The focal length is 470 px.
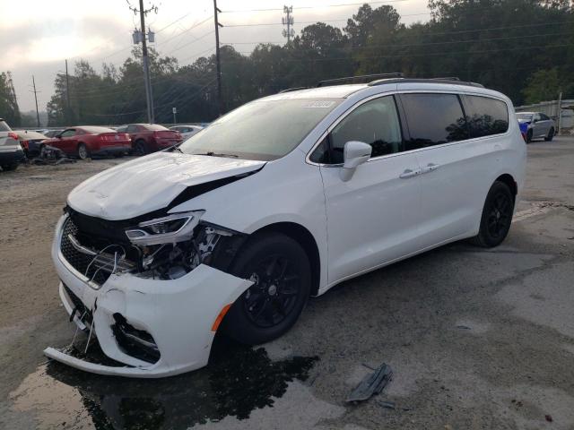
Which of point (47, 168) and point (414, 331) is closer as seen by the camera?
point (414, 331)

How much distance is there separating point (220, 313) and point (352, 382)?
35.8 inches

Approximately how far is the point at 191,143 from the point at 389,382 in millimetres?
2799

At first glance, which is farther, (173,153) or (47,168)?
(47,168)

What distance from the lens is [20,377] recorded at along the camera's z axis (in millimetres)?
3064

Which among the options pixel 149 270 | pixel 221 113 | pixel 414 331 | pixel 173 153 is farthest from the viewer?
pixel 221 113

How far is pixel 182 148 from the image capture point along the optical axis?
4453mm

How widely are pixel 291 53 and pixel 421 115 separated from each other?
7215 cm

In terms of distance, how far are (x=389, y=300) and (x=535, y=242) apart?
9.06ft

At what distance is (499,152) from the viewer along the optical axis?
5.19 meters

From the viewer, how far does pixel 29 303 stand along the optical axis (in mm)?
4195

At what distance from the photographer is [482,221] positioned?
5.23m

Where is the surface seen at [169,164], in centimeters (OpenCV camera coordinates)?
(-91, -39, 366)

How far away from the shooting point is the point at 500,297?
414cm

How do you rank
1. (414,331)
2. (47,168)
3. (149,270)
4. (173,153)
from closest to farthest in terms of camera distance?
1. (149,270)
2. (414,331)
3. (173,153)
4. (47,168)

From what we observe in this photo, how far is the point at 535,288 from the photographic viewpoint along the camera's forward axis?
14.3 ft

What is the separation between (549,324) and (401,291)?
1.18 m

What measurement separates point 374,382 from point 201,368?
110 centimetres

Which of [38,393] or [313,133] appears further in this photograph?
[313,133]

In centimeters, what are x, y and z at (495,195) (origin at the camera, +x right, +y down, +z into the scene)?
(232, -21, 528)

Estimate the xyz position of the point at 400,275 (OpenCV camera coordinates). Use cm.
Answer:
(112, 60, 466)

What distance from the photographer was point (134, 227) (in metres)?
2.86

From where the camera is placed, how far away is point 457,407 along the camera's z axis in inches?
104
